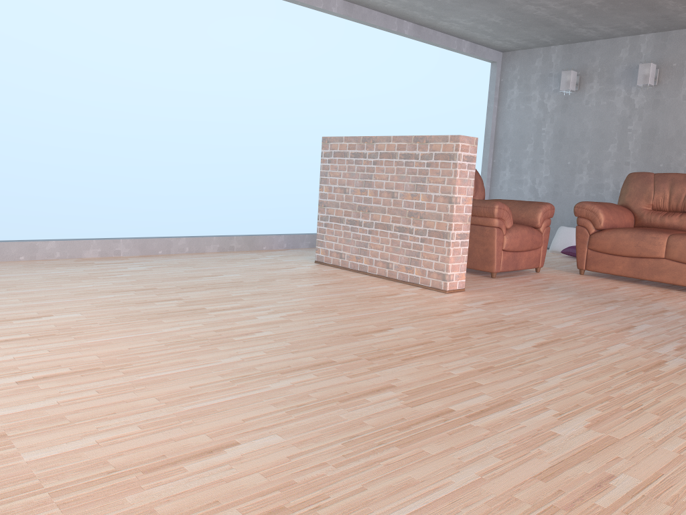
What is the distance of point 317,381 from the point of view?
2.15 metres

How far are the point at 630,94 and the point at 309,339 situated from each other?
5580mm

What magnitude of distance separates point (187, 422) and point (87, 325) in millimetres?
1207

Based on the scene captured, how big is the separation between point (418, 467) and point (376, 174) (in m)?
3.15

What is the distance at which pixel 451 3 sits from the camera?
5790mm

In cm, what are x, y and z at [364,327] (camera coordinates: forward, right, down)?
(298, 11, 35)

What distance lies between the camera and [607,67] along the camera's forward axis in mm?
6770

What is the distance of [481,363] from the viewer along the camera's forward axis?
250 cm

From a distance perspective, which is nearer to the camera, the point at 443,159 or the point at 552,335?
the point at 552,335

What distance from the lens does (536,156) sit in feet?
24.5

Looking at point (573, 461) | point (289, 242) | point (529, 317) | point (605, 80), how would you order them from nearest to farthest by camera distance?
point (573, 461), point (529, 317), point (289, 242), point (605, 80)

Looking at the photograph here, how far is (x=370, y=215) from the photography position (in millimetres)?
4546

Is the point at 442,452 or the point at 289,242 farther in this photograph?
the point at 289,242

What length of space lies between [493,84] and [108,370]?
6.85m

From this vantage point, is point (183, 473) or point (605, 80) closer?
point (183, 473)

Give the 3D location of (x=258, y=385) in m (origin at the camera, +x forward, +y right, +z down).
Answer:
(2.08, -0.29, 0.45)

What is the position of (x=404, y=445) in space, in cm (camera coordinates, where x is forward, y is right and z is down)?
(168, 17, 53)

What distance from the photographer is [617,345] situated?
2930mm

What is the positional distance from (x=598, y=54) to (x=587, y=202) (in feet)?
8.41

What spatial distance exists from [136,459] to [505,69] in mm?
7397

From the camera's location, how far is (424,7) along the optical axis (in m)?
5.98

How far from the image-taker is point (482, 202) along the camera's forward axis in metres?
4.75

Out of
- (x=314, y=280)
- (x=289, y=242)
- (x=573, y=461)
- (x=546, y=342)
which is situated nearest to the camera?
(x=573, y=461)
